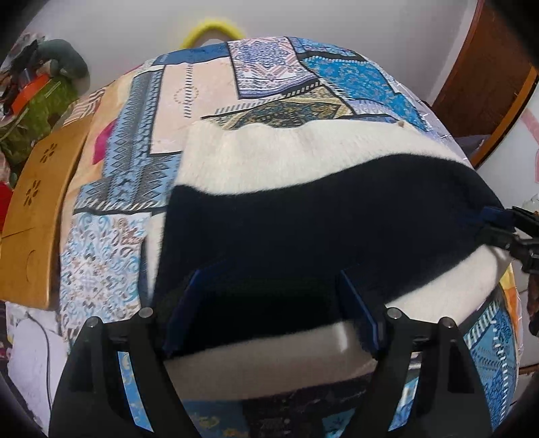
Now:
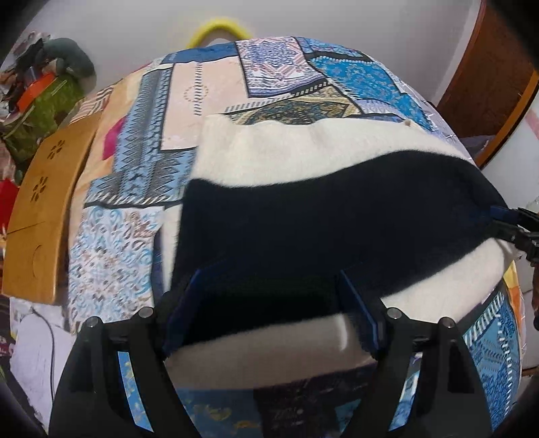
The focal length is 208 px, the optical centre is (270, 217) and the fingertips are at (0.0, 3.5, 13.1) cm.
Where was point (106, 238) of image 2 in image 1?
[95, 244]
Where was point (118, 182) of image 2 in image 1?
[107, 188]
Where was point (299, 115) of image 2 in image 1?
[290, 116]
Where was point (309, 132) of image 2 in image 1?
[298, 134]
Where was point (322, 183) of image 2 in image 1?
[310, 188]
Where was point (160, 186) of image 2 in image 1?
[148, 191]
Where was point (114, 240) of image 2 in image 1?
[103, 247]
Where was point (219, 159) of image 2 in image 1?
[205, 163]
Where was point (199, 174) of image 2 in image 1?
[185, 180]
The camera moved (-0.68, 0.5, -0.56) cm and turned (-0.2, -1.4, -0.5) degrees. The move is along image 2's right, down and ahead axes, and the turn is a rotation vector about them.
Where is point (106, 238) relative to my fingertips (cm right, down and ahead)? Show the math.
In image 1: (95, 244)
Lens distortion: too large to triangulate
Depth ≈ 18.1 cm
Right of the camera ≈ -18.7 cm
Down from the camera ≈ 2.4 cm
From the fingertips = (right, down, depth) - fingertips = (-18.7, 2.4, 18.1) - (0.0, 3.5, 13.1) = (-18.7, -1.1, 5.0) cm
Is that point where the fingertips would close? no
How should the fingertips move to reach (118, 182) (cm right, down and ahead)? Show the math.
In image 1: (107, 188)
Lens distortion: too large to triangulate
Depth ≈ 21.5 cm
Right of the camera ≈ -19.8 cm
Down from the camera ≈ -4.5 cm
From the fingertips = (right, down, depth) - fingertips = (-19.8, -4.5, 21.5) - (0.0, 3.5, 13.1) = (-19.8, -8.0, 8.4) cm
Is that point where the fingertips would close? no
